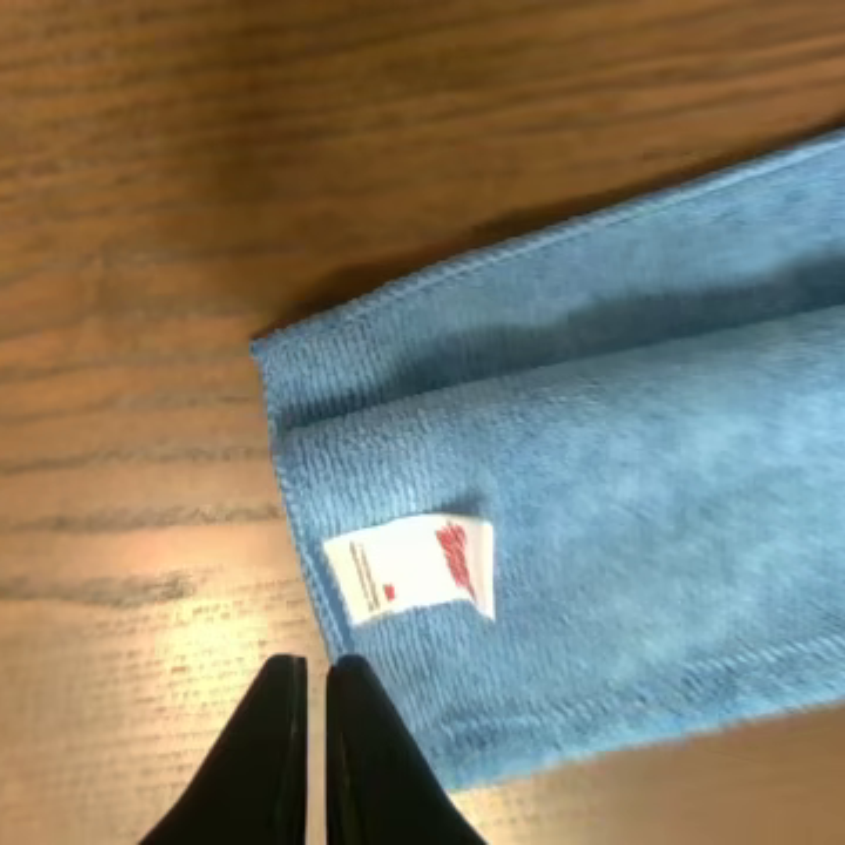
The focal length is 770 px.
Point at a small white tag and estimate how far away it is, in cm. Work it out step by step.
Pixel: (411, 562)
Endpoints: (335, 571), (492, 565)
Apparent size = √((492 − 335)² + (571 − 565)²) = 157 px
Physical size ≈ 3.4 cm
Distance = focal length × physical size / apparent size = 770 × 3.4 / 157 = 16.7 cm
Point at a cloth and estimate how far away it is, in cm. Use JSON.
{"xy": [714, 386], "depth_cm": 15.4}
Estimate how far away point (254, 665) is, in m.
0.19
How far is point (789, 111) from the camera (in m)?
0.16
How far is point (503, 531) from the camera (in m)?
0.17
